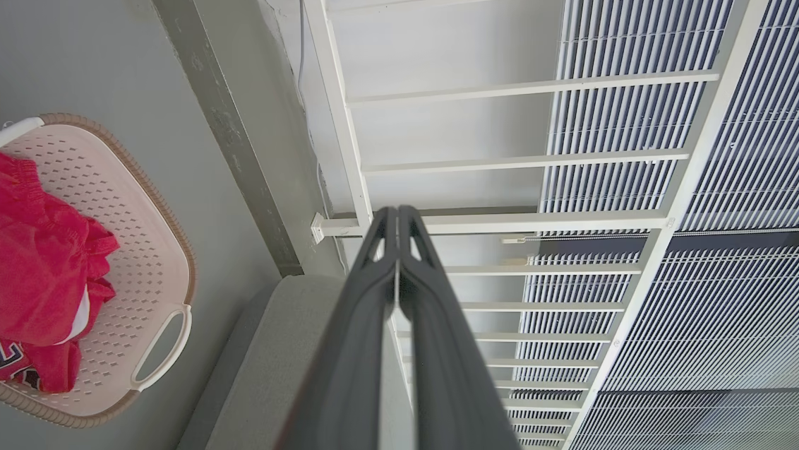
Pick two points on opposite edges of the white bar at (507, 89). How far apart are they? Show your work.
Physical size ≈ 76.6 cm
Endpoints: (347, 101), (717, 74)
Size in the image = √((717 − 347)² + (101 − 74)²) = 371 px
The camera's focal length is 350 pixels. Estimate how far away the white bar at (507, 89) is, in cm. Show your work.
Depth = focal length × physical size ÷ size in the image = 350 × 76.6 ÷ 371 = 72.3 cm
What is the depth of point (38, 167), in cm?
36.5
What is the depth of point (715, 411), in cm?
139.8
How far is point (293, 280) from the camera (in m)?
0.749
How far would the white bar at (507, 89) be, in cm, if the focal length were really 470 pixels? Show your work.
Depth = focal length × physical size ÷ size in the image = 470 × 76.6 ÷ 371 = 97.0 cm
